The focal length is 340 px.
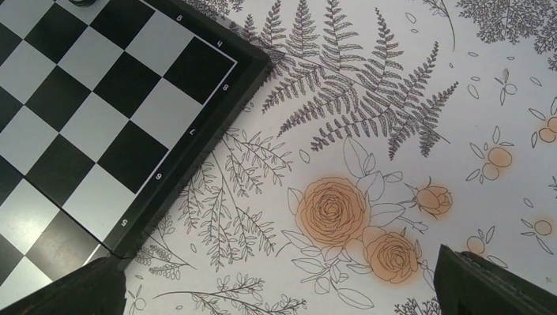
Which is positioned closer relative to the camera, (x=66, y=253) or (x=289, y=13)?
(x=66, y=253)

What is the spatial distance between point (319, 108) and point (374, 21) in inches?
2.62

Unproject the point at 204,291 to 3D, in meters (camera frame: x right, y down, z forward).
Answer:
(-0.042, 0.077, 0.194)

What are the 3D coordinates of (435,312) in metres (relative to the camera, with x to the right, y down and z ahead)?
(0.084, 0.083, 0.180)

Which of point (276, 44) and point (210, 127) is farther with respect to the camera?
point (276, 44)

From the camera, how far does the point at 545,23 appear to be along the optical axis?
20.1cm

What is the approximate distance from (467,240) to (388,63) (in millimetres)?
111

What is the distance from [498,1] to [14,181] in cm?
31.2

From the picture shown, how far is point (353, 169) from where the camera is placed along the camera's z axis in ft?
0.648

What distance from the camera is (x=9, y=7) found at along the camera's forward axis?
8.73 inches

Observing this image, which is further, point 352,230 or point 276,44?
point 276,44

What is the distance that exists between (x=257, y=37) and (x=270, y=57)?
0.017 m

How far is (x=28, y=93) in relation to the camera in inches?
8.22

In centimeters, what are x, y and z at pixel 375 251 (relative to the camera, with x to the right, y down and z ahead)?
(5.4, 5.2, 18.9)

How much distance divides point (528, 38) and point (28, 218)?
31.3cm

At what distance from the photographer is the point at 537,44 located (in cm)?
19.9

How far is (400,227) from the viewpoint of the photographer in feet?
0.621

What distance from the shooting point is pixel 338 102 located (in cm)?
20.5

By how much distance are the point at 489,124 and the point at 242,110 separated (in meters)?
0.146

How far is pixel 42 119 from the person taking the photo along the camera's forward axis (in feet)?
0.671

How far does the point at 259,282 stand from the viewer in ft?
0.630
